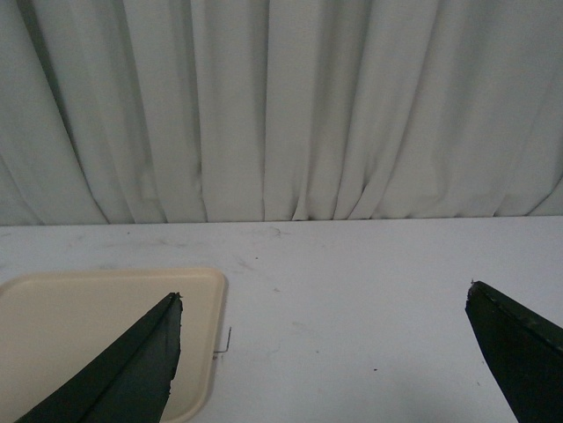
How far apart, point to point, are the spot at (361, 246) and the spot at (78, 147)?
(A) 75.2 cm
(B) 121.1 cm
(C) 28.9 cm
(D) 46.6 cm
(D) 46.6 cm
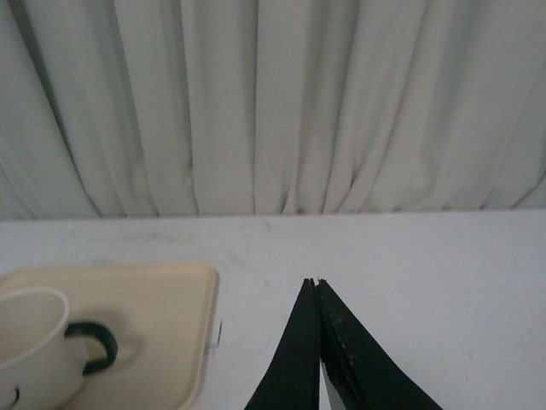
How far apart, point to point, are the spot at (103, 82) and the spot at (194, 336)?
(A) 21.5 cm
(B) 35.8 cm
(B) 35.8 cm
